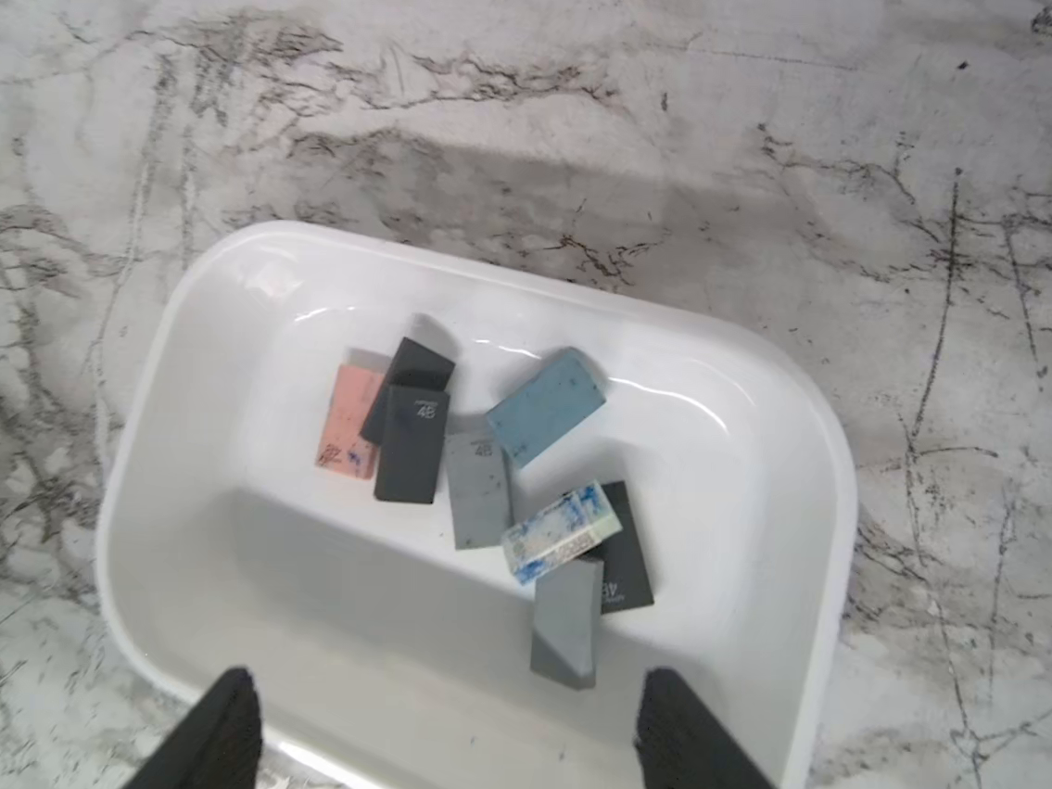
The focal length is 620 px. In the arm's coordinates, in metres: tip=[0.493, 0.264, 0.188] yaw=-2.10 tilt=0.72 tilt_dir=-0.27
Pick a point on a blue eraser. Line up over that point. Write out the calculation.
Blue eraser: pixel (551, 404)
Where the gripper would land: (543, 593)
Offset right in the image: about 0.005 m
Offset up in the image: about 0.068 m
Image right, in the arm's axes = (cos(yaw), sin(yaw)) = (cos(-2.10), sin(-2.10)) = (-0.505, -0.863)
Image up, in the arm's axes = (-sin(yaw), cos(yaw)) = (0.863, -0.505)
Move = offset right * image right + offset up * image up = 0.005 * (-0.505, -0.863) + 0.068 * (0.863, -0.505) = (0.056, -0.039) m
New position = tip + move = (0.493, 0.264) + (0.056, -0.039) = (0.549, 0.225) m
Length of the move = sqrt(0.056^2 + (-0.039)^2) = 0.068 m
Lined up before moving (within 0.02 m)? 0.068 >= 0.02, so no
